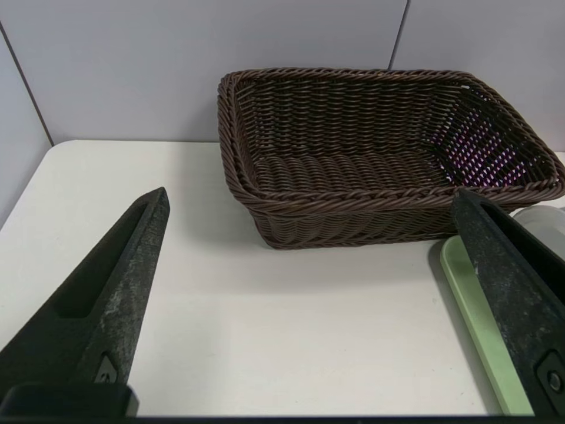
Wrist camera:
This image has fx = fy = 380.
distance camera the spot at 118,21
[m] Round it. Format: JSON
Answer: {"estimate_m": 0.38}
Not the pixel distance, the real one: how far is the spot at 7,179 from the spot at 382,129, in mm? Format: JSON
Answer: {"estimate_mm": 421}
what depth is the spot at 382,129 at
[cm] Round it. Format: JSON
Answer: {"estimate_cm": 46}
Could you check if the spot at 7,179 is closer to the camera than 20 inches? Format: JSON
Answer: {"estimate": true}
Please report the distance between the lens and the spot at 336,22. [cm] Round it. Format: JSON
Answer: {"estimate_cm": 39}
